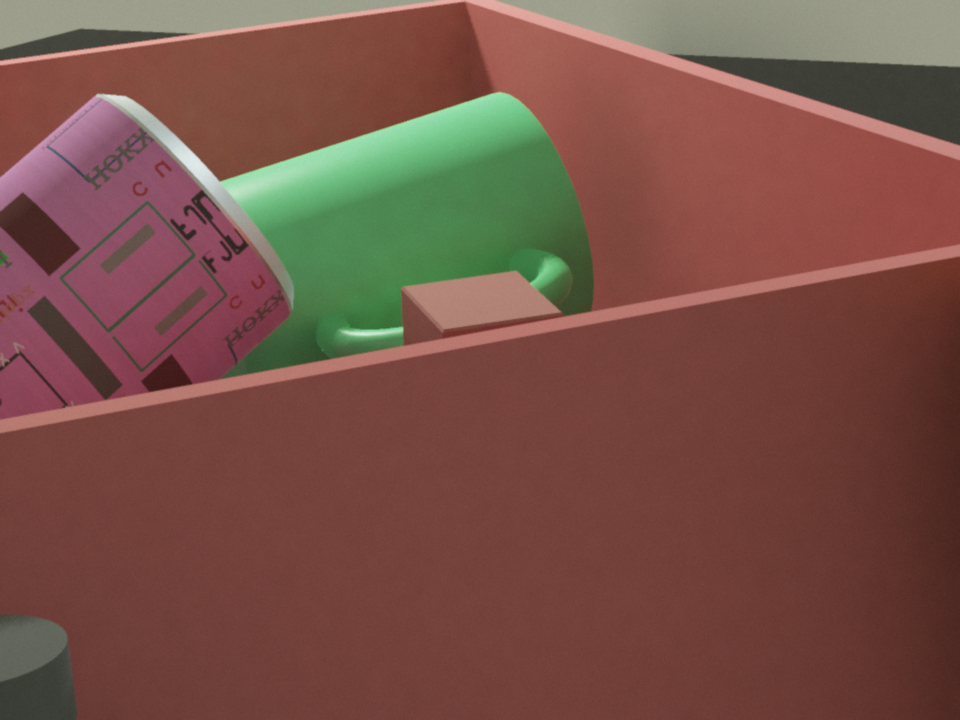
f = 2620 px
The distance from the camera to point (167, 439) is 46.8 cm.
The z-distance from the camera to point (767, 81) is 543.3 cm.
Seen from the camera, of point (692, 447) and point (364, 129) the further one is point (364, 129).
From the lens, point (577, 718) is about 51.3 cm away.
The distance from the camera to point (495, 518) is 49.6 cm.
